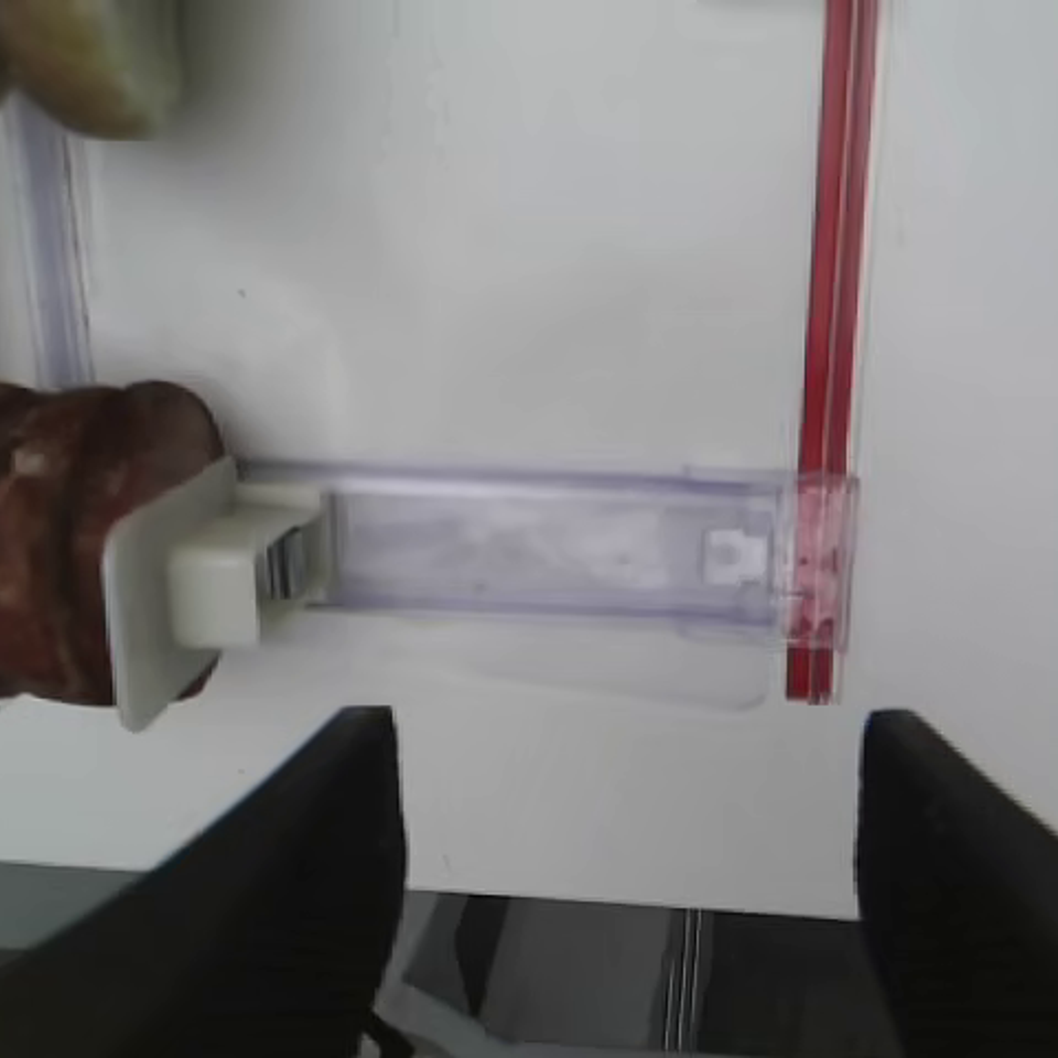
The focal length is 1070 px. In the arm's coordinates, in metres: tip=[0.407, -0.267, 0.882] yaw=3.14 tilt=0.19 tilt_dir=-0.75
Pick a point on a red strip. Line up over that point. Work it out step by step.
Red strip: pixel (849, 54)
Spot straight below the gripper: (702, 512)
Gap right in the picture ≈ 0.025 m
Gap up in the picture ≈ 0.093 m
Picture right, in the arm's axes = (cos(yaw), sin(yaw)) = (cos(3.14), sin(3.14)) = (-1.000, 0.002)
Picture up, in the arm's axes = (-sin(yaw), cos(yaw)) = (-0.002, -1.000)
Move = gap right * picture right + gap up * picture up = 0.025 * (-1.000, 0.002) + 0.093 * (-0.002, -1.000) = (-0.025, -0.093) m
New position = tip + move = (0.407, -0.267) + (-0.025, -0.093) = (0.382, -0.360) m
Distance to move = sqrt((-0.025)^2 + (-0.093)^2) = 0.096 m
Lined up already (within 0.02 m)? 0.096 >= 0.02, so no
